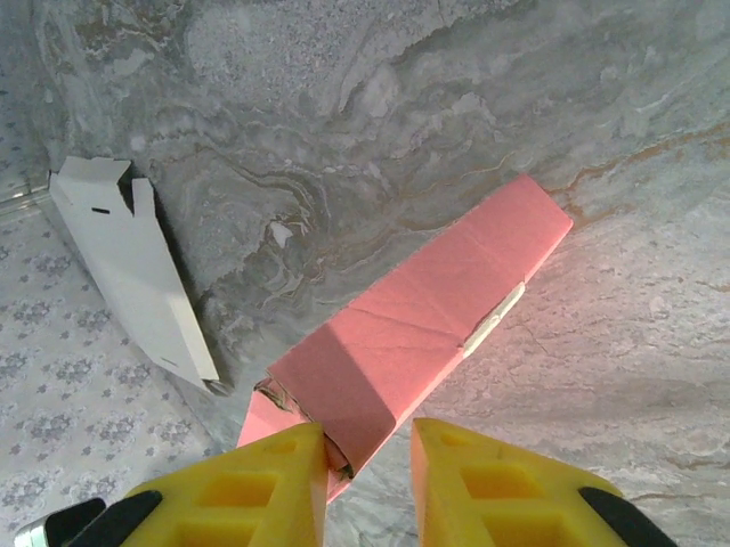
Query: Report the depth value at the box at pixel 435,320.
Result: 111 mm
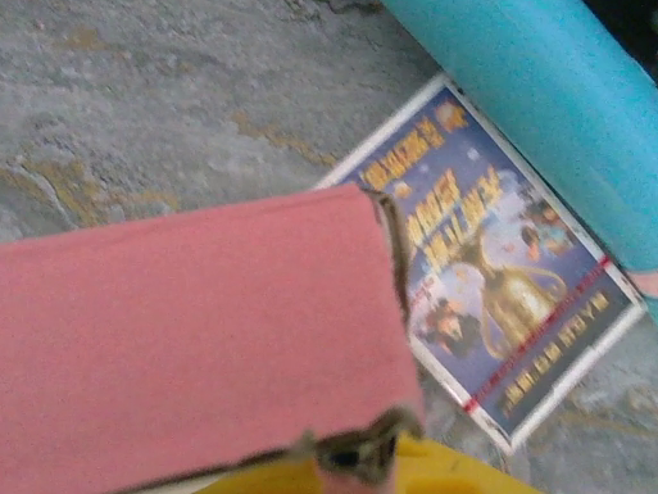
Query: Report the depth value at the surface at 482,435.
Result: 149 mm
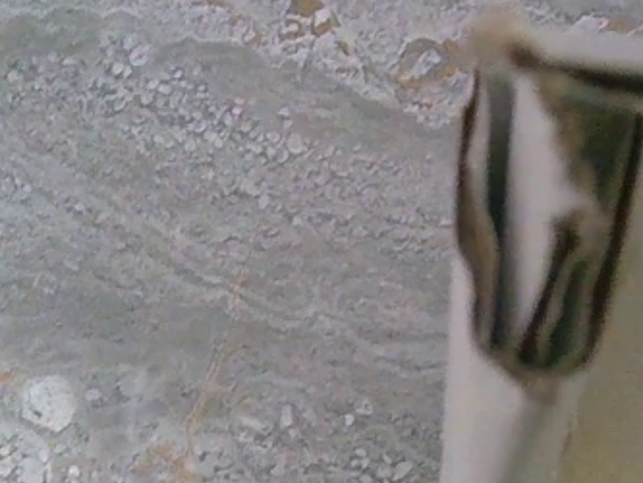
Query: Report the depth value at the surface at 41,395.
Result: 144 mm
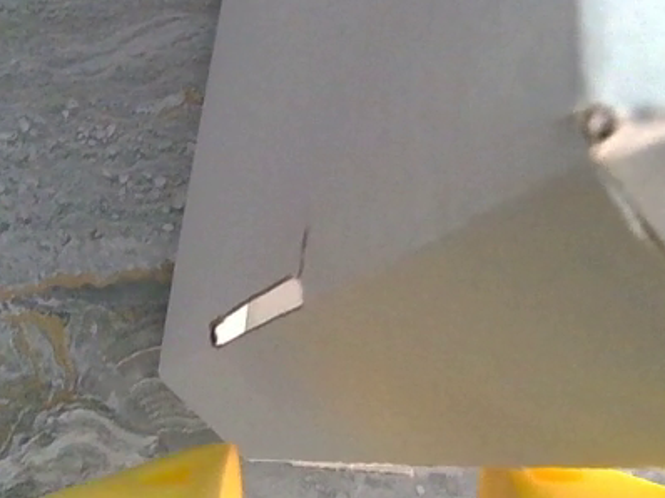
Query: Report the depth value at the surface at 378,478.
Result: 185 mm
